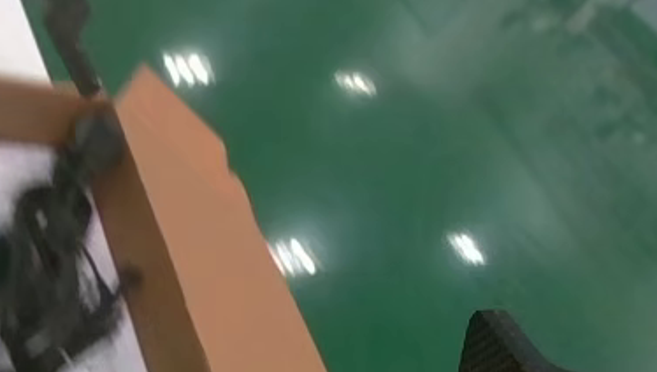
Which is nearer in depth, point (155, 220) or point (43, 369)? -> point (43, 369)
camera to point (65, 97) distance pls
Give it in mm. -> roughly 488 mm
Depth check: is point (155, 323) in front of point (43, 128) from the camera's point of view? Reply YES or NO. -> YES
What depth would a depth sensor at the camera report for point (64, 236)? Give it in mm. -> roughly 415 mm
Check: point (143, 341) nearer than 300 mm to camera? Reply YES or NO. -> NO
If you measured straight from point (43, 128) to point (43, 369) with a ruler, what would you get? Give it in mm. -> roughly 187 mm
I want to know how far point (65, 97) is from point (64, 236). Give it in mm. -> roughly 114 mm
